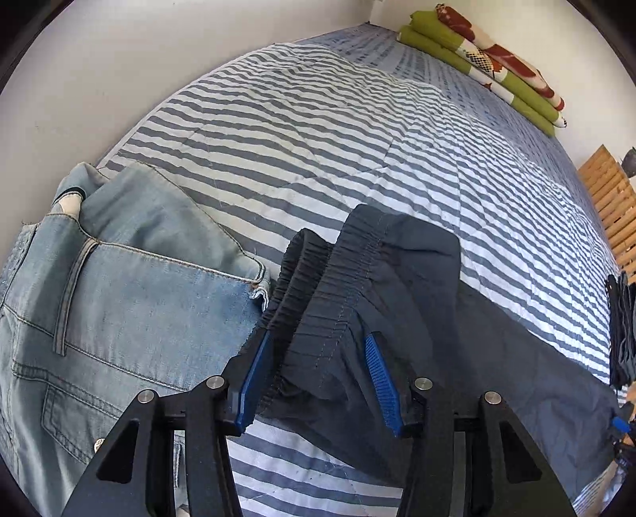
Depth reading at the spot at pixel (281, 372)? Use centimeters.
10.4
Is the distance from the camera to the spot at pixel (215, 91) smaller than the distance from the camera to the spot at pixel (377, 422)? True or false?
false
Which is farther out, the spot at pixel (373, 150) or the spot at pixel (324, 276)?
spot at pixel (373, 150)
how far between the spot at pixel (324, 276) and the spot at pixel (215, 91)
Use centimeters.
29.3
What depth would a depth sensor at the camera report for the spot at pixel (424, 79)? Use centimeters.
40.3
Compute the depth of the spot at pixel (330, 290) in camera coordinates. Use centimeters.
11.8
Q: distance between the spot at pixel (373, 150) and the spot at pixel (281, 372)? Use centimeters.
21.7
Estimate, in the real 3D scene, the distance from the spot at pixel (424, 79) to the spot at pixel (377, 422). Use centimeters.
63.7
